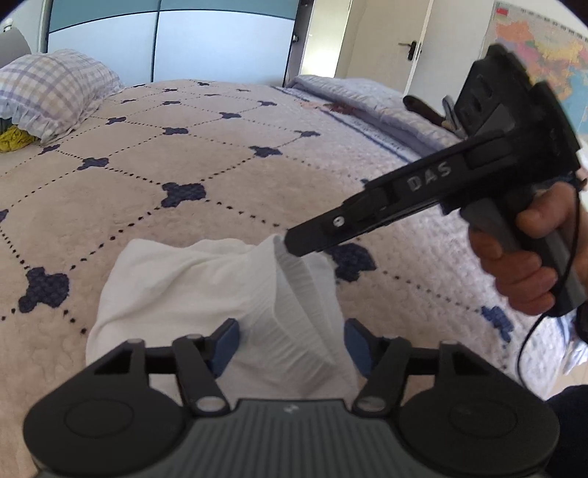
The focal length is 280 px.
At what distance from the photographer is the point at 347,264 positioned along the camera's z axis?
0.930 ft

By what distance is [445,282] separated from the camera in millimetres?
297

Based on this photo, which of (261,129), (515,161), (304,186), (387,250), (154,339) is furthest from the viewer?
(261,129)

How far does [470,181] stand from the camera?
0.107 metres

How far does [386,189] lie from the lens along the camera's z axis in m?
0.129

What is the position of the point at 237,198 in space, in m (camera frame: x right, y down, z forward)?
(-0.067, -0.076, 0.338)

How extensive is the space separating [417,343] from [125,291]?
0.241 meters

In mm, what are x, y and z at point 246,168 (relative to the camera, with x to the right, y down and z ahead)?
(-70, -141, 409)

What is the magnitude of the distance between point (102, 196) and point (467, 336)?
1.549ft

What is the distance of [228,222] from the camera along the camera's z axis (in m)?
0.294

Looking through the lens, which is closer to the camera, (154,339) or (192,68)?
(154,339)

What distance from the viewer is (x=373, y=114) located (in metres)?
0.808

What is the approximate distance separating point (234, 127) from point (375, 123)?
1.681ft

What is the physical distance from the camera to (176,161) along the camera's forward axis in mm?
400

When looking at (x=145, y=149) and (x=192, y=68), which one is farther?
(x=192, y=68)

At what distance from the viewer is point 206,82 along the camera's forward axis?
3.493 feet

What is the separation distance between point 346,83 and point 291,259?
1257 mm

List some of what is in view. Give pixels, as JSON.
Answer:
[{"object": "thin black cable", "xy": [529, 331]}]
